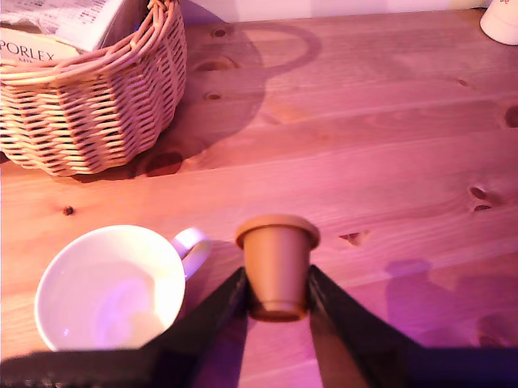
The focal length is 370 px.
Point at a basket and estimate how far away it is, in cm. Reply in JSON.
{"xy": [90, 105], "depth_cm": 26.6}
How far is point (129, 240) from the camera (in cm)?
24.3
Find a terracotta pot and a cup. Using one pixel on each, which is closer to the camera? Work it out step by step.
Terracotta pot: at (276, 262), depth ~ 11.6 cm
Cup: at (113, 297), depth ~ 27.8 cm
Depths: 11.6 < 27.8
Closer to the camera: terracotta pot
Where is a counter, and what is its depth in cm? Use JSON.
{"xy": [388, 162], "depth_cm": 38.6}
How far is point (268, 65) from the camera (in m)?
0.457
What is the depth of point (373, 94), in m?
0.443
